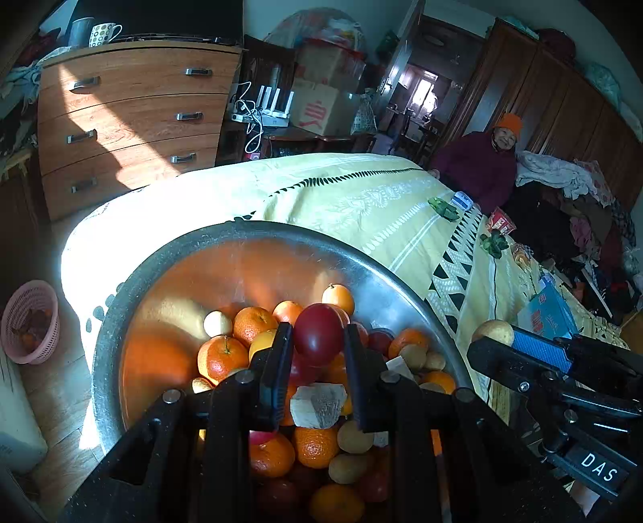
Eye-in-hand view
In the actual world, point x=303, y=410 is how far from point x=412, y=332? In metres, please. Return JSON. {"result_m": 0.129}
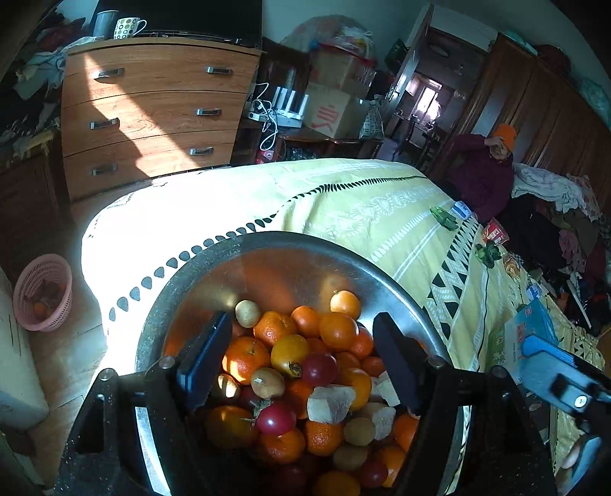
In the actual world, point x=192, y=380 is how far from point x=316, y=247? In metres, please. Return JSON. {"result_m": 0.178}
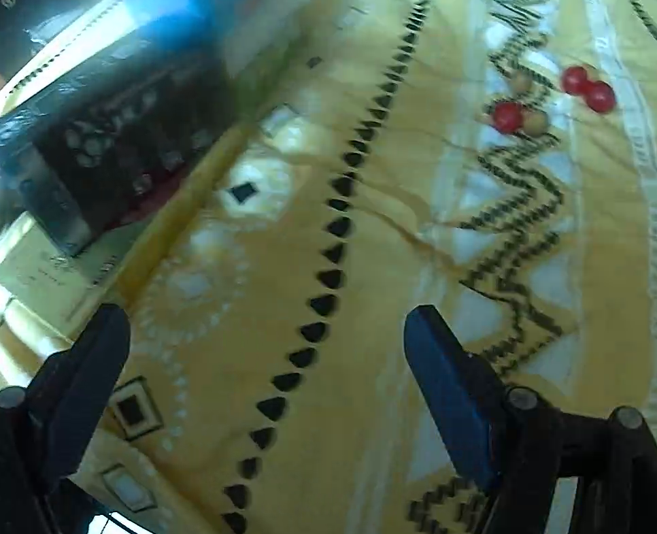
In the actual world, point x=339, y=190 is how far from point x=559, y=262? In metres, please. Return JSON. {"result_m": 0.156}
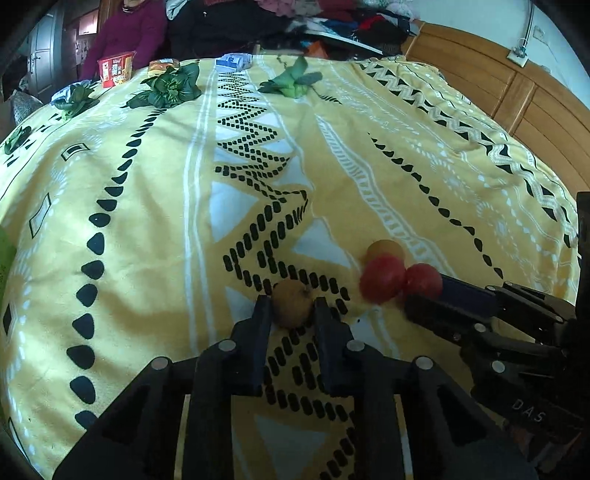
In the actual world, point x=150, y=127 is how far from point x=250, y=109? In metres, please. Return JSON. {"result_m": 0.143}
